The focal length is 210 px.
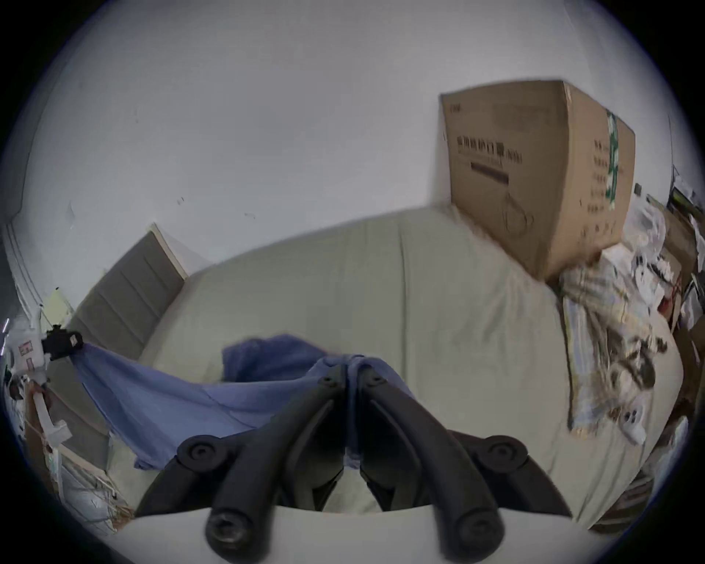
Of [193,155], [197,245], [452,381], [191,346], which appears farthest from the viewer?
[197,245]

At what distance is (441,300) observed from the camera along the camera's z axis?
45.5 centimetres

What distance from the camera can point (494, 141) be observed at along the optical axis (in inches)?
16.66

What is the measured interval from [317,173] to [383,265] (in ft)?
1.607

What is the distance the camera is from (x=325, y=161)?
74.5cm

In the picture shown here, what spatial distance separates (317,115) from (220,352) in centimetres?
87.4

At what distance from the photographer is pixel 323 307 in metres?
0.531

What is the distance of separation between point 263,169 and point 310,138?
0.231m

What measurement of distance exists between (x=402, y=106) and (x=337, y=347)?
0.878m

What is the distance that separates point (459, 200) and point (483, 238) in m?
0.283

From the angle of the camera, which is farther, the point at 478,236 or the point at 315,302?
the point at 478,236

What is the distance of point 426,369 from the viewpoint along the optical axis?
0.344m

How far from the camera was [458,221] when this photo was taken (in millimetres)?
709

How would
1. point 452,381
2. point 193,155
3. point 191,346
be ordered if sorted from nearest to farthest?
point 452,381 → point 191,346 → point 193,155

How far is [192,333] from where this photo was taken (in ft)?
1.889

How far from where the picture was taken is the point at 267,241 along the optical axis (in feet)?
3.083

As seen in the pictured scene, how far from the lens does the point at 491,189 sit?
535mm

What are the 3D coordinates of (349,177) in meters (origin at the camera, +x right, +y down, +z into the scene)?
(-0.011, -0.433, 0.794)

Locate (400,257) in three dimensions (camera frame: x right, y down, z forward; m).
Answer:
(0.144, -0.074, 0.616)

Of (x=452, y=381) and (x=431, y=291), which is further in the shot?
(x=431, y=291)

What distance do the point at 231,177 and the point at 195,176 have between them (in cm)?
19.9

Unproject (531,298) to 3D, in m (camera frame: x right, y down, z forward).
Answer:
(0.433, 0.038, 0.380)
